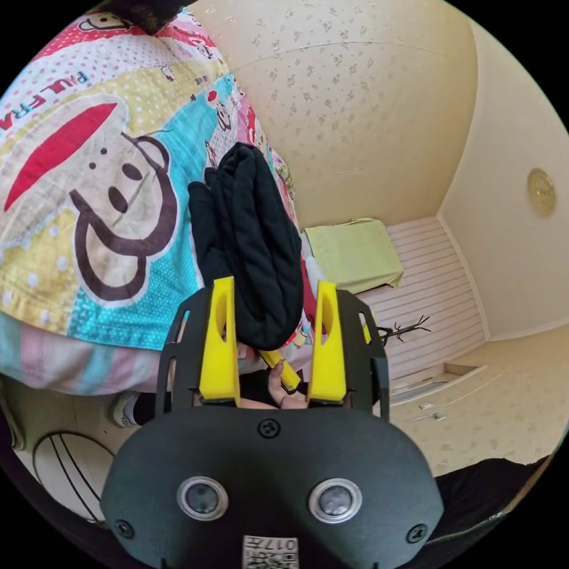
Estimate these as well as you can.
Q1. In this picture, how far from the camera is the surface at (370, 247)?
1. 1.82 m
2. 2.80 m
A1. 1

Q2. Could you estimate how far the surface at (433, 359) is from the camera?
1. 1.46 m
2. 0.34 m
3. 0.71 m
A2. 1

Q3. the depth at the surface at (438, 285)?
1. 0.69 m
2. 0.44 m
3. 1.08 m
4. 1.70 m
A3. 4

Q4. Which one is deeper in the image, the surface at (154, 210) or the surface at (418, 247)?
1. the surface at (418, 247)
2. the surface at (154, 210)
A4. 1

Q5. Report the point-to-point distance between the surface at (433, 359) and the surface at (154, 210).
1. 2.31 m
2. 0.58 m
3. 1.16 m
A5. 1

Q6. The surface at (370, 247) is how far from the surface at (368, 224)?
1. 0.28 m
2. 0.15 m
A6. 1

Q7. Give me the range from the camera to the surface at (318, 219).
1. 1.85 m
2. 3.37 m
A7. 1

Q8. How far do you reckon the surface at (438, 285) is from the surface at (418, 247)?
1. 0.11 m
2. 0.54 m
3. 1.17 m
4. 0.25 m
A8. 2

